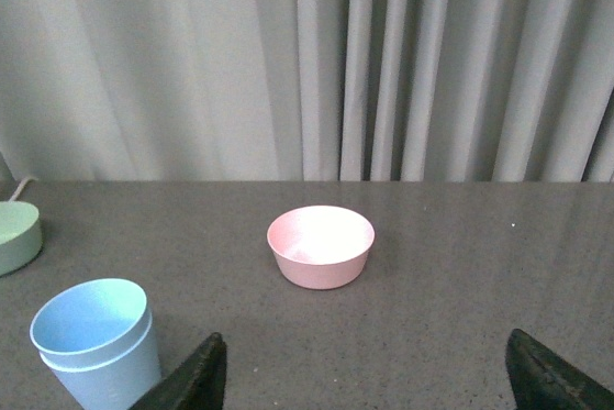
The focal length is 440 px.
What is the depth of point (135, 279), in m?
0.502
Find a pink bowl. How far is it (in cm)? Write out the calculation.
Location: (320, 244)
Edges: (270, 247), (370, 247)
Size in the image = 370 - 270 = 100 px
Actual size ≈ 11.2 cm
Distance = focal length · actual size / size in the image = 440 · 11.2 / 100 = 49.3 cm
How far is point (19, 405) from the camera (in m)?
0.360
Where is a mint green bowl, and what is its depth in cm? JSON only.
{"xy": [4, 244], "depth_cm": 49.3}
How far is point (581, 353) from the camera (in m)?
0.407
